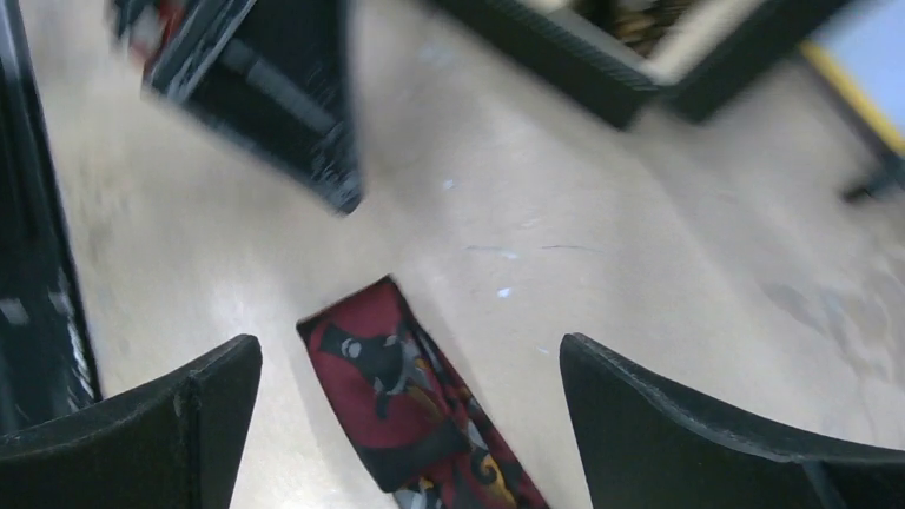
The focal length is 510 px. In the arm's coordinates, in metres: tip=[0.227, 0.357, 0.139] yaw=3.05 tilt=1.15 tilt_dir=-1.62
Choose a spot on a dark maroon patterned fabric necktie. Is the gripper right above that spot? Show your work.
Dark maroon patterned fabric necktie: at (437, 458)
Spot straight below the gripper: (430, 371)
Gap right in the picture ≈ 0.003 m
Gap up in the picture ≈ -0.039 m
Picture right, in the arm's axes = (cos(yaw), sin(yaw)) = (cos(3.05), sin(3.05)) = (-0.996, 0.091)
Picture up, in the arm's axes = (-sin(yaw), cos(yaw)) = (-0.091, -0.996)
Move = gap right × picture right + gap up × picture up = 0.003 × (-0.996, 0.091) + (-0.039) × (-0.091, -0.996) = (0.001, 0.039) m
New position = tip + move = (0.227, 0.357) + (0.001, 0.039) = (0.228, 0.396) m
Distance to move = √(0.001² + 0.039²) = 0.039 m
Lined up (within 0.02 m)? 0.039 ≥ 0.02, so no
